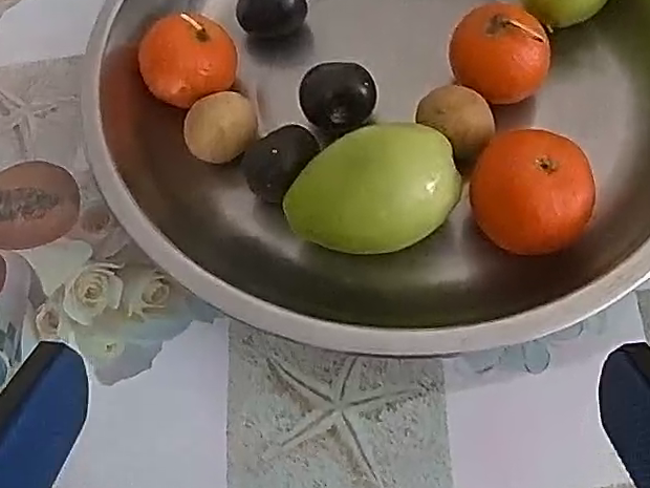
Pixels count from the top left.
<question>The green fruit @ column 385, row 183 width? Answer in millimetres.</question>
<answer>around 52 millimetres</answer>
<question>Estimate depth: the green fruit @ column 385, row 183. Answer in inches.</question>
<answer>around 7.3 inches</answer>
